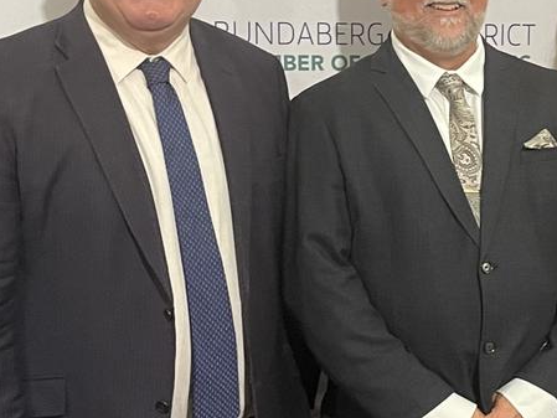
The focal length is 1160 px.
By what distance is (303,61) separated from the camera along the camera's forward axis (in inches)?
110

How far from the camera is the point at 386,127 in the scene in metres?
2.20

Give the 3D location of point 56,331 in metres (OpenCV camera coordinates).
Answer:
(-0.38, 0.21, 2.09)

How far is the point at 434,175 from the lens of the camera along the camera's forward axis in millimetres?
2164

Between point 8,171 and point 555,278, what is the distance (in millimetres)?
1019

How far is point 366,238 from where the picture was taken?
7.17 feet

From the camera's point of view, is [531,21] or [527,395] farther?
[531,21]

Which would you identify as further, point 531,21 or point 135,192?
point 531,21

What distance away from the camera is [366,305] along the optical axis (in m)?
2.16

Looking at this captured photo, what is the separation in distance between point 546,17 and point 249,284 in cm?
117

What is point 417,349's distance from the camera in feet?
7.17

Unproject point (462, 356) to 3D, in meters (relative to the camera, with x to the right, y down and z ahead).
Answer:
(0.35, 0.28, 2.17)

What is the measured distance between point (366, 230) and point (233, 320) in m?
0.30

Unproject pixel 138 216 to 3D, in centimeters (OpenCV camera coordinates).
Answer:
(-23, 1, 205)

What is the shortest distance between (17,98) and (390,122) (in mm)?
659

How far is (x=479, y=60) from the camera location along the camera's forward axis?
229 centimetres

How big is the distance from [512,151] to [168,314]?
0.72 metres

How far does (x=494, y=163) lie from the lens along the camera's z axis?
2.19 m

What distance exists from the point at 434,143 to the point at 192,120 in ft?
1.47

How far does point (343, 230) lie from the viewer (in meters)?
2.18
